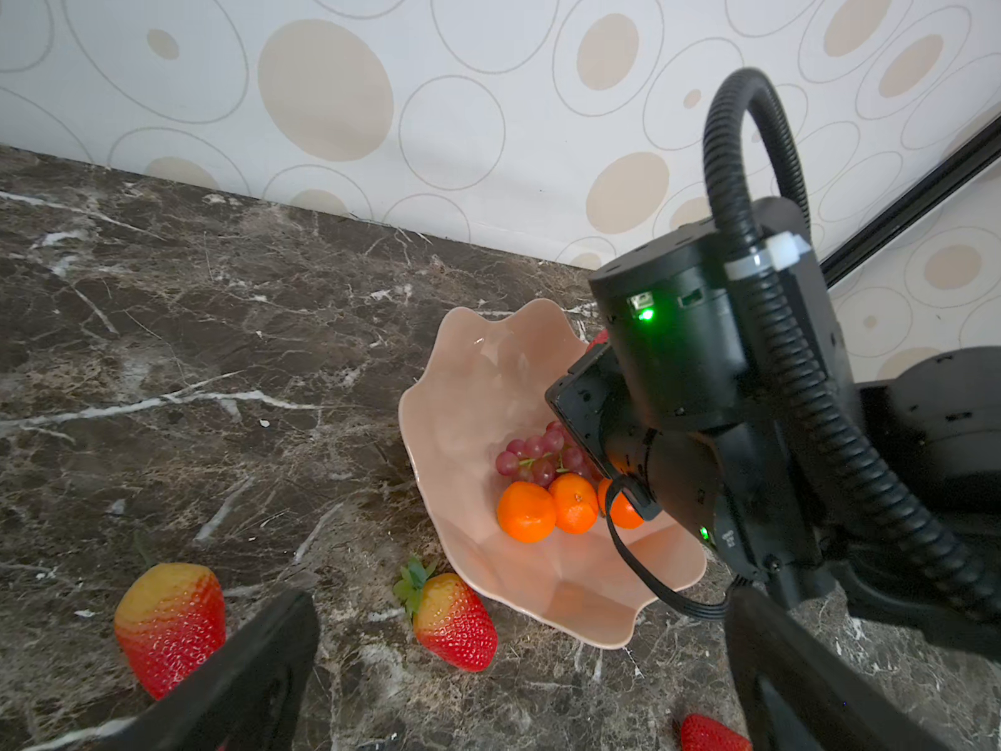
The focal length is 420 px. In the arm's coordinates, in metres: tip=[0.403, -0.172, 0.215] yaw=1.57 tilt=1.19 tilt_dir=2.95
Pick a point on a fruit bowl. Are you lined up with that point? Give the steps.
Fruit bowl: at (476, 400)
Spot straight below the gripper: (365, 694)
Offset right in the image ≈ 0.047 m
Offset up in the image ≈ 0.189 m
Image right, in the arm's axes = (cos(yaw), sin(yaw)) = (cos(1.57), sin(1.57)) = (0.001, 1.000)
Image up, in the arm's axes = (-sin(yaw), cos(yaw)) = (-1.000, 0.001)
Move = offset right × image right + offset up × image up = 0.047 × (0.001, 1.000) + 0.189 × (-1.000, 0.001) = (-0.189, 0.047) m
Goal = tip + move = (0.403, -0.172) + (-0.189, 0.047) = (0.214, -0.125) m
Distance to move = √((-0.189)² + 0.047²) = 0.195 m
Lined up (within 0.02 m)? 0.195 ≥ 0.02, so no
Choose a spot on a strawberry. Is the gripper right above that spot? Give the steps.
Strawberry: at (451, 621)
Spot straight below the gripper: (365, 694)
Offset right in the image ≈ 0.037 m
Offset up in the image ≈ 0.032 m
Image right, in the arm's axes = (cos(yaw), sin(yaw)) = (cos(1.57), sin(1.57)) = (0.001, 1.000)
Image up, in the arm's axes = (-sin(yaw), cos(yaw)) = (-1.000, 0.001)
Move = offset right × image right + offset up × image up = 0.037 × (0.001, 1.000) + 0.032 × (-1.000, 0.001) = (-0.032, 0.037) m
Goal = tip + move = (0.403, -0.172) + (-0.032, 0.037) = (0.371, -0.135) m
Distance to move = √((-0.032)² + 0.037²) = 0.049 m
Lined up (within 0.02 m)? 0.049 ≥ 0.02, so no
